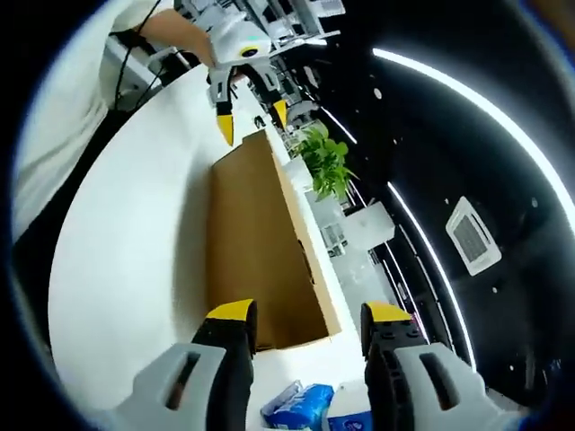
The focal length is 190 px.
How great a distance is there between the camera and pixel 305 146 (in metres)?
0.841

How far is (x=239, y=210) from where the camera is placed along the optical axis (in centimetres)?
20.3

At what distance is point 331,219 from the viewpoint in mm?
2107

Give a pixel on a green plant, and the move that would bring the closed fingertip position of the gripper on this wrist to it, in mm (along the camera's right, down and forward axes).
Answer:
(325, 162), offset (91, -304, 665)

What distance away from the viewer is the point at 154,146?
164mm

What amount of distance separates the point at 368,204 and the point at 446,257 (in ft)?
9.895

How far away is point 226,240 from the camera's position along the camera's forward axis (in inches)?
7.49

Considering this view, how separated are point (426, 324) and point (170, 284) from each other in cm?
625.3

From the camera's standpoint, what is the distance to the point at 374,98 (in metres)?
2.826

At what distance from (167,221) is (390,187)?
463.6 cm

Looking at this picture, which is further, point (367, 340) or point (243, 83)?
point (243, 83)

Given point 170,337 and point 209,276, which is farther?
point 209,276

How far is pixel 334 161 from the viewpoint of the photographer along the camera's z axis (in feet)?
2.632

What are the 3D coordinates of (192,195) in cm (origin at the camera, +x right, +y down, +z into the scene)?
(-14.1, -3.1, 21.4)

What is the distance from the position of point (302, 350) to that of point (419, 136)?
3067 mm

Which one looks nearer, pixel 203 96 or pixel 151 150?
pixel 151 150

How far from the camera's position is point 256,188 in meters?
0.209

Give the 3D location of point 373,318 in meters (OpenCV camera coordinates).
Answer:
(0.037, 0.052, 0.085)
